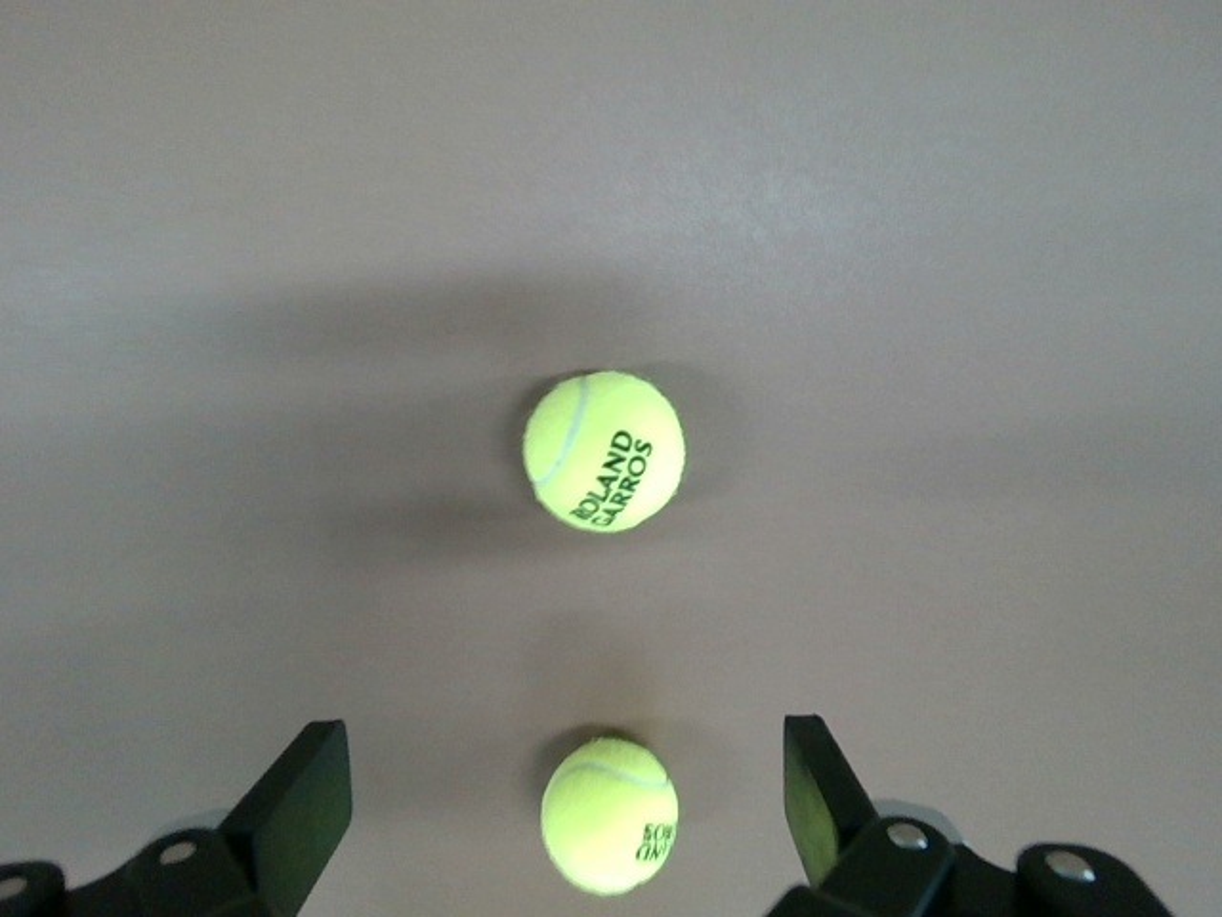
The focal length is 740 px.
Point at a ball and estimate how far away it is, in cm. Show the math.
Position in the image: (608, 816)
Opposite edges: (576, 751), (641, 881)
Apparent size = √((641 - 576)² + (881 - 751)²) = 145 px
True size ≈ 6.6 cm
Depth = focal length · true size / apparent size = 740 · 6.6 / 145 = 33.7 cm
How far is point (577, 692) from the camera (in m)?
0.385
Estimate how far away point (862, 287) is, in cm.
33.7
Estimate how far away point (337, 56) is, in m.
0.306
